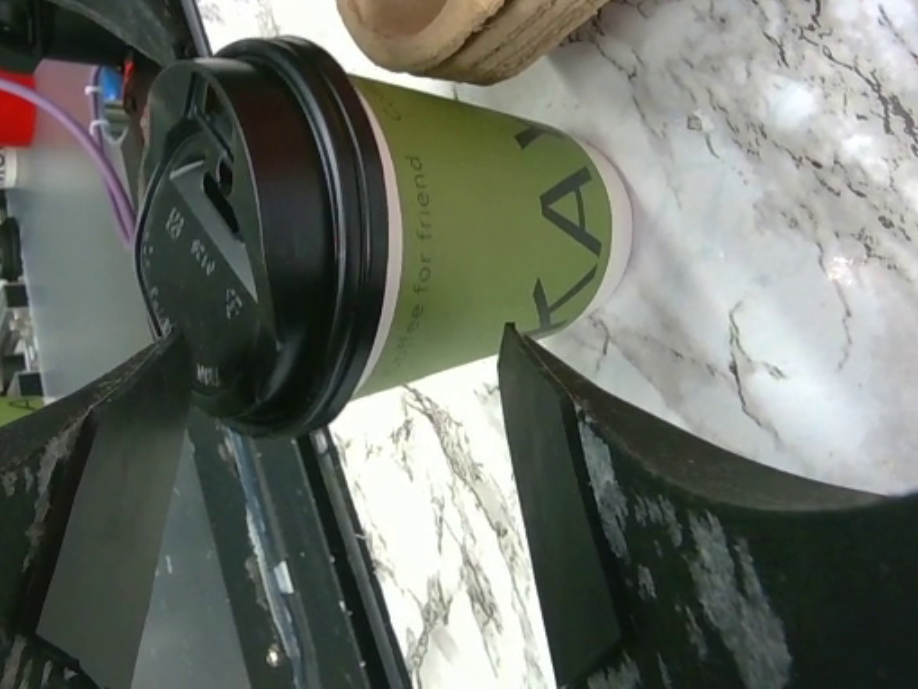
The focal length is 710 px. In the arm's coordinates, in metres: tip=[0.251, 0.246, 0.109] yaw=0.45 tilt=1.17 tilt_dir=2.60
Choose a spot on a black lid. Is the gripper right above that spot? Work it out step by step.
Black lid: at (261, 249)
Spot straight below the gripper: (343, 354)
Error right in the picture ≈ 0.010 m (measured parallel to the ground, though from here the point appears left of the landing spot)
Error up in the picture ≈ 0.022 m
Picture right, in the arm's axes = (cos(yaw), sin(yaw)) = (cos(0.45), sin(0.45)) = (0.900, 0.435)
Picture up, in the arm's axes = (-sin(yaw), cos(yaw)) = (-0.435, 0.900)
Move = error right × picture right + error up × picture up = 0.010 × (0.900, 0.435) + 0.022 × (-0.435, 0.900) = (-0.001, 0.024) m
New position = tip + move = (0.251, 0.246) + (-0.001, 0.024) = (0.250, 0.270) m
Length of the move = √((-0.001)² + 0.024²) = 0.024 m
Lined up (within 0.02 m)? 0.024 ≥ 0.02, so no
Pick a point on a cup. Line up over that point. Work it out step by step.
Cup: at (350, 231)
Spot straight below the gripper: (343, 354)
Error right in the picture ≈ 0.018 m
Error up in the picture ≈ 0.024 m
Picture right, in the arm's axes = (cos(yaw), sin(yaw)) = (cos(0.45), sin(0.45)) = (0.900, 0.435)
Picture up, in the arm's axes = (-sin(yaw), cos(yaw)) = (-0.435, 0.900)
Move = error right × picture right + error up × picture up = 0.018 × (0.900, 0.435) + 0.024 × (-0.435, 0.900) = (0.006, 0.029) m
New position = tip + move = (0.251, 0.246) + (0.006, 0.029) = (0.257, 0.275) m
Length of the move = √(0.006² + 0.029²) = 0.030 m
Lined up before moving (within 0.02 m)? 0.030 ≥ 0.02, so no
